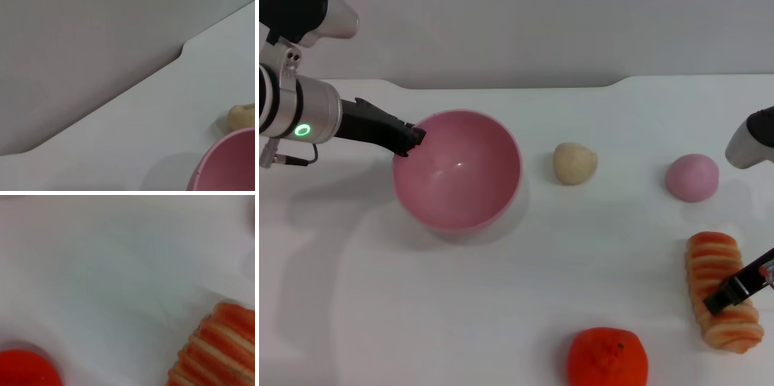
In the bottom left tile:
Roughly how far is the spot at (191, 285) from the spot at (45, 304) in the actual scene?
A) 0.21 m
B) 0.13 m
C) 0.60 m
D) 0.36 m
Answer:
B) 0.13 m
Work out how far the spot at (111, 277) is from the camera's viewpoint.
A) 0.05 m
B) 0.10 m
C) 0.21 m
Answer:
C) 0.21 m
Guess how far the spot at (79, 283) is from the lens.
A) 0.21 m
B) 0.42 m
Answer:
A) 0.21 m
How far into the scene is the spot at (223, 285), counting from the camera?
A) 0.13 m
B) 0.19 m
Answer:
B) 0.19 m
Estimate depth: the spot at (101, 298).
A) 0.10 m
B) 0.05 m
C) 0.21 m
D) 0.42 m
Answer:
C) 0.21 m
From the camera's point of view, is the spot at (191, 285) more than 0.4 m away?
A) Yes
B) No
Answer:
B) No
